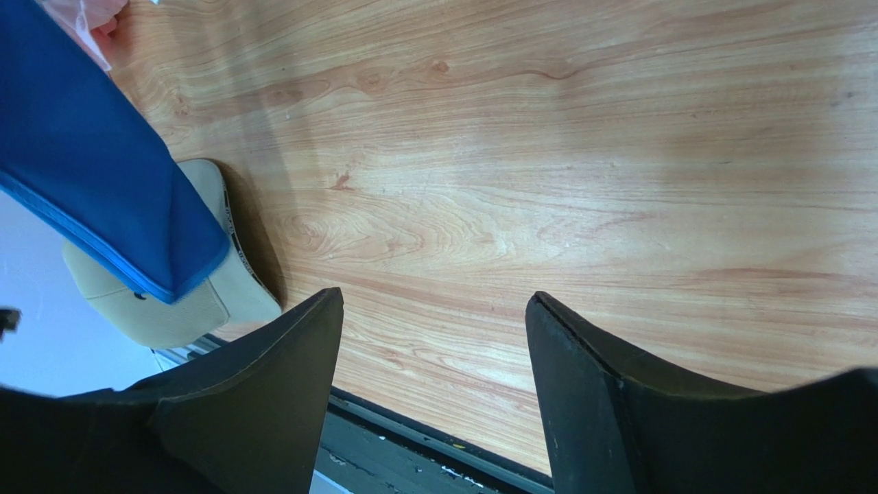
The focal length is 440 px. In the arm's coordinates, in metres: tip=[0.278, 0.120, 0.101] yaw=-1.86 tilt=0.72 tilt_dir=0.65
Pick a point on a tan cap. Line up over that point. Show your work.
Tan cap: pixel (230, 299)
Going straight down, the gripper lands at: (542, 210)
Error right in the image ≈ -0.292 m
Error up in the image ≈ -0.155 m
Image right, in the arm's axes = (cos(yaw), sin(yaw)) = (cos(-1.86), sin(-1.86)) = (-0.285, -0.958)
Image up, in the arm's axes = (-sin(yaw), cos(yaw)) = (0.958, -0.285)
Move = error right × image right + error up × image up = -0.292 × (-0.285, -0.958) + (-0.155) × (0.958, -0.285) = (-0.065, 0.324) m
Target = tip + move = (0.278, 0.120) + (-0.065, 0.324) = (0.213, 0.444) m
Length of the move = √((-0.065)² + 0.324²) = 0.330 m
Already lined up (within 0.02 m)? 0.330 ≥ 0.02, so no
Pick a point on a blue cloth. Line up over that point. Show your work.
Blue cloth: pixel (90, 170)
Going straight down, the gripper lands at: (542, 210)
Error right in the image ≈ -0.233 m
Error up in the image ≈ 0.008 m
Image right, in the arm's axes = (cos(yaw), sin(yaw)) = (cos(-1.86), sin(-1.86)) = (-0.285, -0.958)
Image up, in the arm's axes = (-sin(yaw), cos(yaw)) = (0.958, -0.285)
Move = error right × image right + error up × image up = -0.233 × (-0.285, -0.958) + 0.008 × (0.958, -0.285) = (0.074, 0.221) m
Target = tip + move = (0.278, 0.120) + (0.074, 0.221) = (0.352, 0.341) m
Length of the move = √(0.074² + 0.221²) = 0.233 m
Already lined up (within 0.02 m)? 0.233 ≥ 0.02, so no
